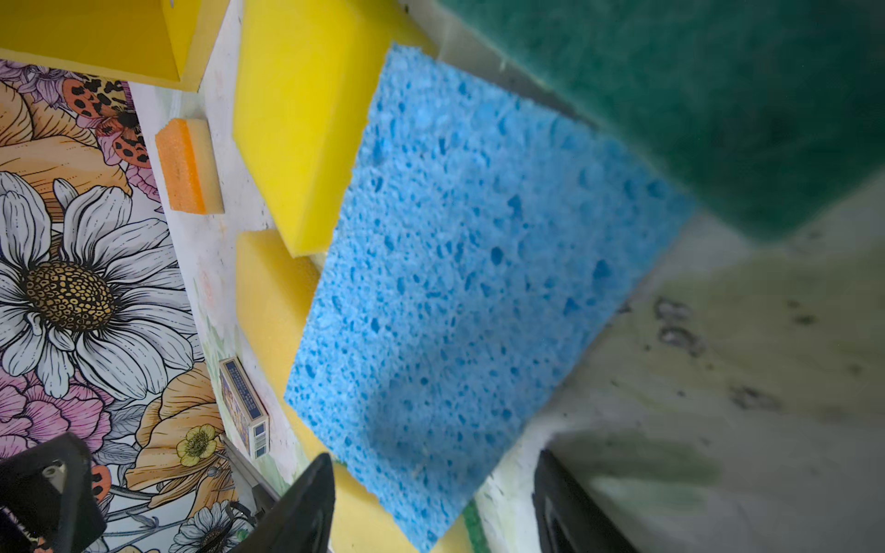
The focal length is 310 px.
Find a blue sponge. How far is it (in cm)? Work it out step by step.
Location: (455, 287)
Endpoints: (341, 208), (561, 380)
Span in the image = √((561 - 341)² + (380 - 208)²) = 279 px
True span ≈ 7.3 cm
Distance from the camera = focal length × true span / span in the image = 310 × 7.3 / 279 = 8.1 cm
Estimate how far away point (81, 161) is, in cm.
47.2
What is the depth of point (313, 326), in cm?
10.7
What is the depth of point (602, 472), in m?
0.08
